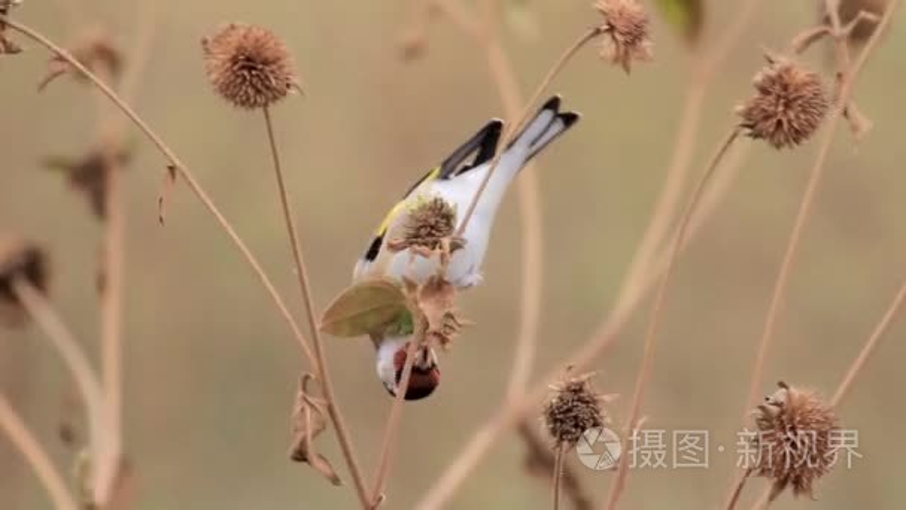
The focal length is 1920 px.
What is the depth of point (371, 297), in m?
0.682
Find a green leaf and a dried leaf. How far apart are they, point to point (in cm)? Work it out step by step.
Green leaf: at (364, 309), depth ≈ 68.7 cm
Dried leaf: at (310, 430), depth ≈ 68.1 cm
Gap in the image plane ≈ 4.7 cm
Depth gap = 68.7 − 68.1 = 0.6 cm
Total distance = √(gap in the image plane² + depth gap²) = √(4.7² + 0.6²) = 4.7 cm
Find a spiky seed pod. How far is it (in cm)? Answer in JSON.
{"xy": [794, 440], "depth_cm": 68.2}
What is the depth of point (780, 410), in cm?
68.8
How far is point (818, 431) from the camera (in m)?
0.682
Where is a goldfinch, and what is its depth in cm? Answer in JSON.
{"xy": [476, 233], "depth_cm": 71.6}
